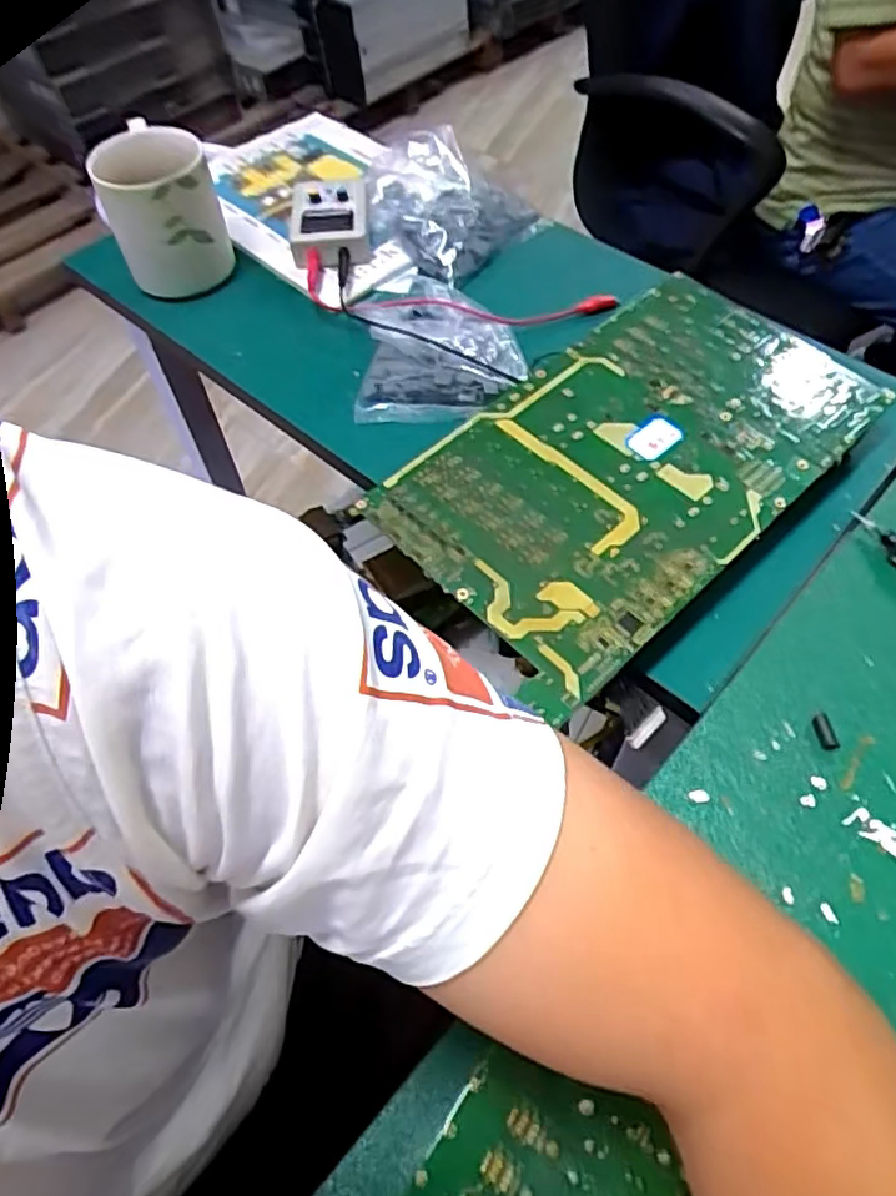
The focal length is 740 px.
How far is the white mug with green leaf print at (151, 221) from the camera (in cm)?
62.4
